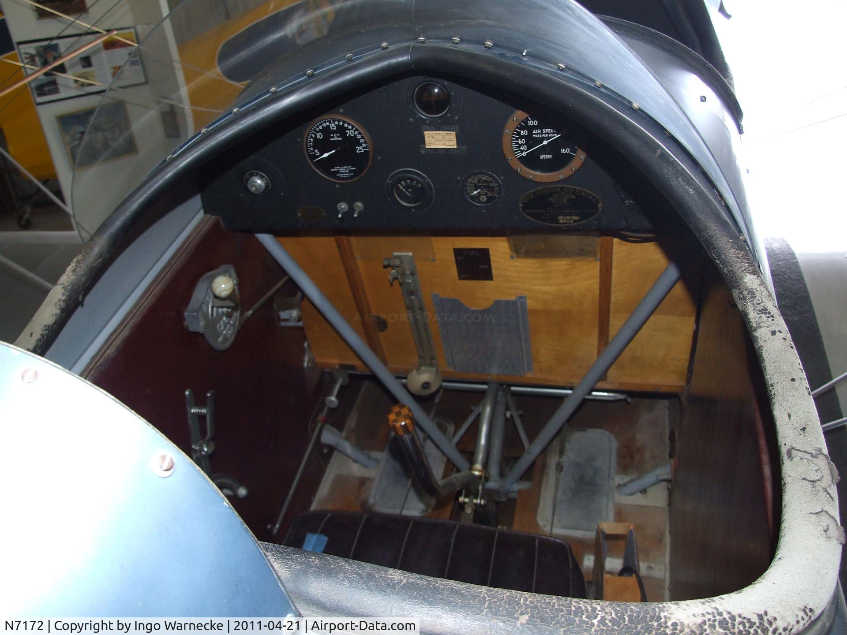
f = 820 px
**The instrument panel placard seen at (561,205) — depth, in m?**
That's 1.090 m.

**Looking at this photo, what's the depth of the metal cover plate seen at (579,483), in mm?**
That's 1412 mm.

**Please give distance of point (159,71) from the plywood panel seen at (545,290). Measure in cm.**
I get 63.7 cm.

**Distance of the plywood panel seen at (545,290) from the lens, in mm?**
It's 1273 mm away.

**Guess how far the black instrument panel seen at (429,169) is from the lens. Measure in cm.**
108.5 cm from the camera.

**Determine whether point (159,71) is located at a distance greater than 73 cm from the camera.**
Yes.

